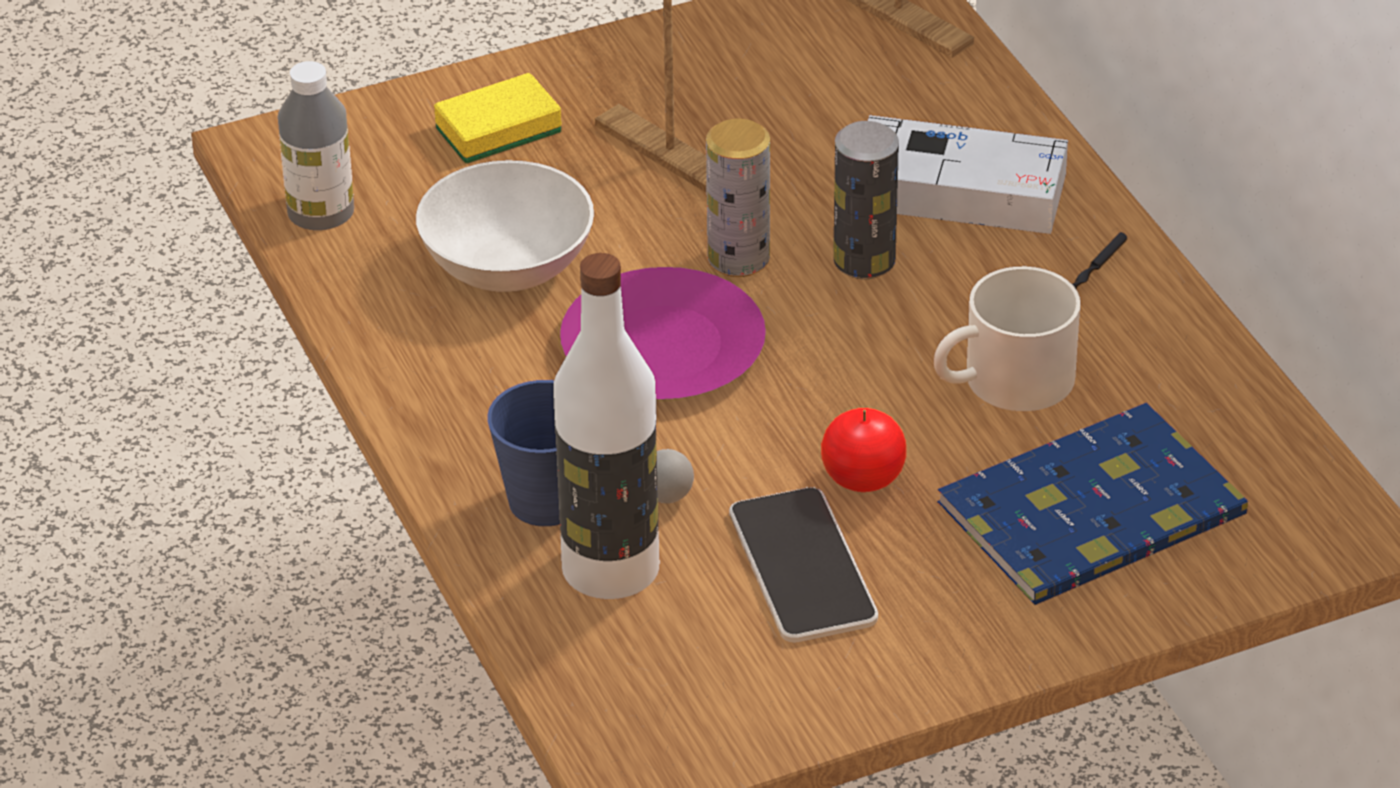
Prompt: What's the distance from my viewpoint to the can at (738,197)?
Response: 10.8ft

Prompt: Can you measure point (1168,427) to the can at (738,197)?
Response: 1.3ft

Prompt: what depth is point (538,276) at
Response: 10.9ft

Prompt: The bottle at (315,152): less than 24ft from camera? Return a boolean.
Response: True

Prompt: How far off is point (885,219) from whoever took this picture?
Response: 10.9ft

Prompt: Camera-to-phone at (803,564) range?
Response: 10.1ft

